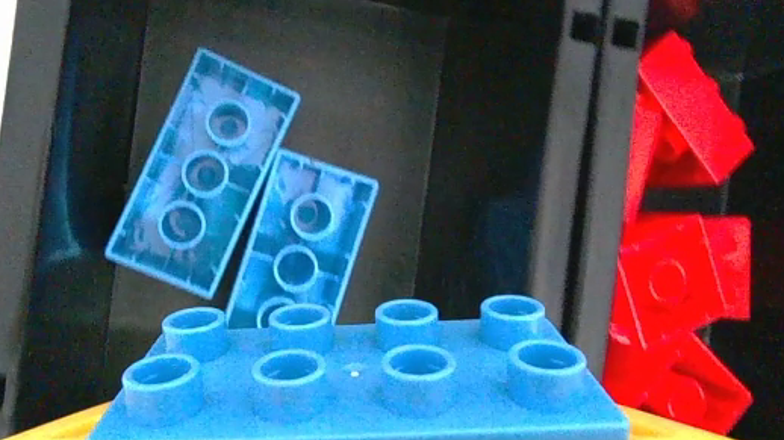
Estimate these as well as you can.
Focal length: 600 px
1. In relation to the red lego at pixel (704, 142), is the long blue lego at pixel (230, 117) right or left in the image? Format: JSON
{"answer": "left"}
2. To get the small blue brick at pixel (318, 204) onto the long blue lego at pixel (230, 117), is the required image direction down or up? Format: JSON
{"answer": "up"}
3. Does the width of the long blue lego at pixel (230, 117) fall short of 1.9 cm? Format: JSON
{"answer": false}
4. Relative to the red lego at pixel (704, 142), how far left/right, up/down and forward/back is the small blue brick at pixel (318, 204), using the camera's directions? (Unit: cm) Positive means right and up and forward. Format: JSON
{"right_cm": -12.3, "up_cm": -2.0, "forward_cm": -1.5}
